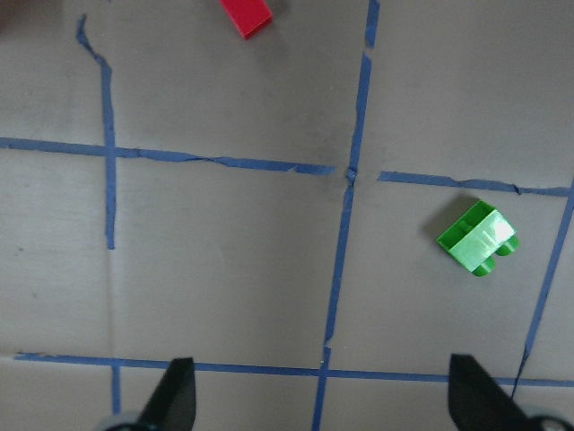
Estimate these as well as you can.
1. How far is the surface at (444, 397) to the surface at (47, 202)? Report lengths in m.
0.500 metres.
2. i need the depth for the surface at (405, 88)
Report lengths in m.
0.401 metres.
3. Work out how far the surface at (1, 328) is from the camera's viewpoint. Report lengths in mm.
454 millimetres.
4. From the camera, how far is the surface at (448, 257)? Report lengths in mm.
455 millimetres.
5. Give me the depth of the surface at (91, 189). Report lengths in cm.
41.5 centimetres.
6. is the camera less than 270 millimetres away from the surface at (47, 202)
No.
